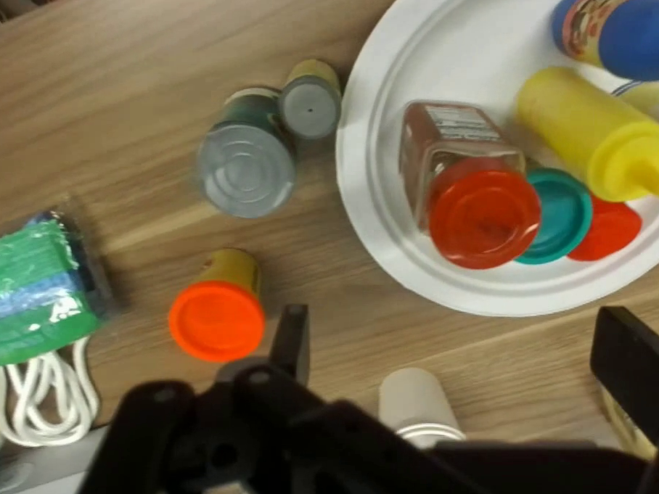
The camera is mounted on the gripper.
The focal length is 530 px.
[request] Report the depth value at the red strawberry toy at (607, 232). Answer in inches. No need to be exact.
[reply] approximately 11 in
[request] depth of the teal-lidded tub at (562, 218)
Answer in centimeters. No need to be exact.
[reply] approximately 26 cm
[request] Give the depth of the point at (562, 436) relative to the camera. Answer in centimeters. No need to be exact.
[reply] approximately 41 cm
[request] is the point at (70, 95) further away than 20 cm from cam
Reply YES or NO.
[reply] YES
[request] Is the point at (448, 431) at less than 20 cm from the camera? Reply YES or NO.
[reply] NO
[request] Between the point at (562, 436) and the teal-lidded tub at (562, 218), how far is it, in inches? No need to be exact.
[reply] approximately 9 in
